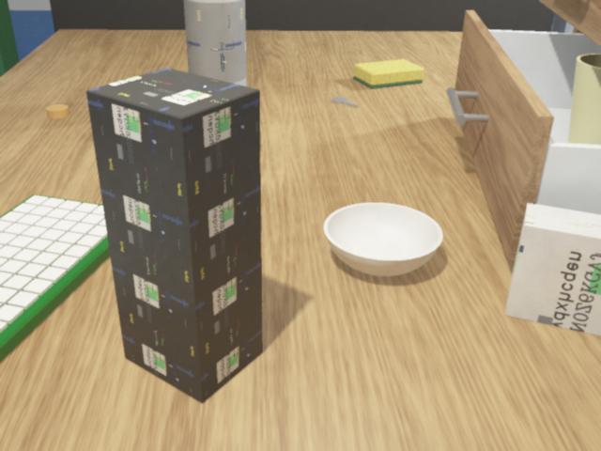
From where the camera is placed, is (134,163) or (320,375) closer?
(134,163)

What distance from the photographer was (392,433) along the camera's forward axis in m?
0.406

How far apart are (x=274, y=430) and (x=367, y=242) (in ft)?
0.812

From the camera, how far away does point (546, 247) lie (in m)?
0.480

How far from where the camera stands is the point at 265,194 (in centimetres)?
70.7

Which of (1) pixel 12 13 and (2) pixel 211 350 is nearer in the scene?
(2) pixel 211 350

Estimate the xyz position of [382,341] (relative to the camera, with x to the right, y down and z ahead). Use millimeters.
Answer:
(63, 89, 487)

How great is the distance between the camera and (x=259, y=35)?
4.642 feet

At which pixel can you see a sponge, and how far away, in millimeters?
(388, 73), 1067 millimeters

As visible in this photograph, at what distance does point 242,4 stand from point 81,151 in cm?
31.6

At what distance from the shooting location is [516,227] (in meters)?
0.542

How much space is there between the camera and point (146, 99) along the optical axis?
1.164 feet

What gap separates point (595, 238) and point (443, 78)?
727 millimetres

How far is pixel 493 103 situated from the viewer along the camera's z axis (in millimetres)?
664

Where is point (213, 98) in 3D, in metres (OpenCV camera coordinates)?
(-0.049, -0.072, 0.359)

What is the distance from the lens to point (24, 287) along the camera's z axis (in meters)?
0.516

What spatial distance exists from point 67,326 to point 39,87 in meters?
0.669

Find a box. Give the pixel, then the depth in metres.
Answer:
(183, 223), 0.362 metres

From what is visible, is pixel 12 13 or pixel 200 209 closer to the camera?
pixel 200 209
